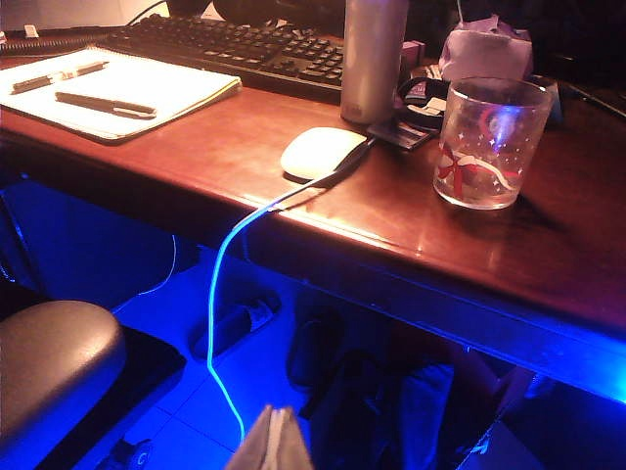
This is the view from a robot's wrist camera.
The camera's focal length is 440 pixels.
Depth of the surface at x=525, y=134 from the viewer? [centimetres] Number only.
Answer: 34.7
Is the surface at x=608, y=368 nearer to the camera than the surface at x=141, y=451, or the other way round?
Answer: surface at x=608, y=368
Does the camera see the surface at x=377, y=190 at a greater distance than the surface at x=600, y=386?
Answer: yep
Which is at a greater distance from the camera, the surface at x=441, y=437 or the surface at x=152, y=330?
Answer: surface at x=152, y=330
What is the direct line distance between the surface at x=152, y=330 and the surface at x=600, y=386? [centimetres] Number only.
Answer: 122.4
